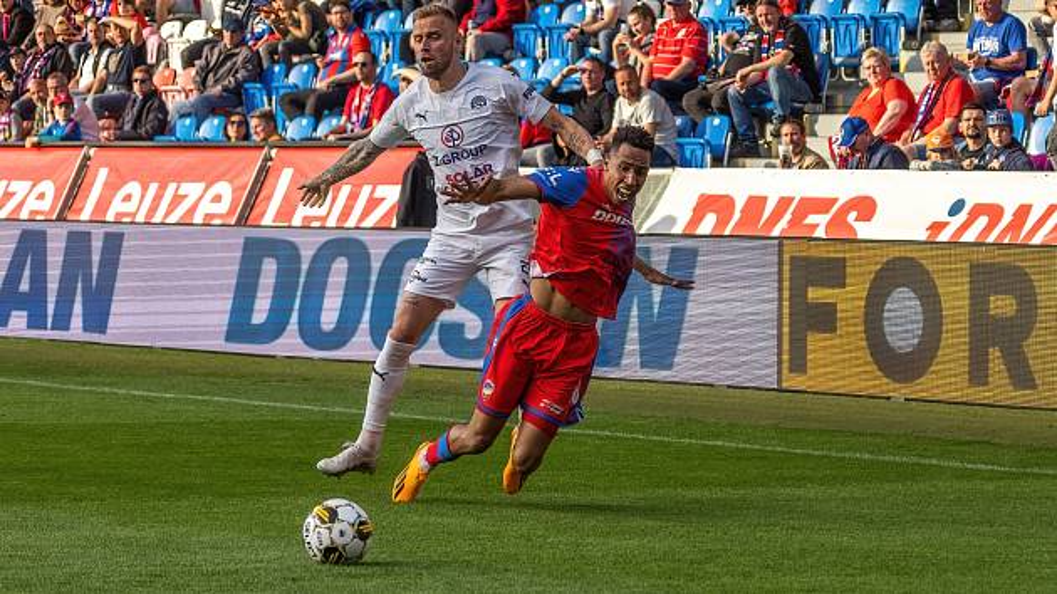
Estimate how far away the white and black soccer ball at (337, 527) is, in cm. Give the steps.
Edge pixels: (301, 530), (373, 530)
Actual size: about 27.2 cm
Size in pixels = 373 - 301 = 72 px
Focal length: about 2220 px
Depth = focal length * actual size / size in pixels = 2220 * 27.2 / 72 = 838.7 cm
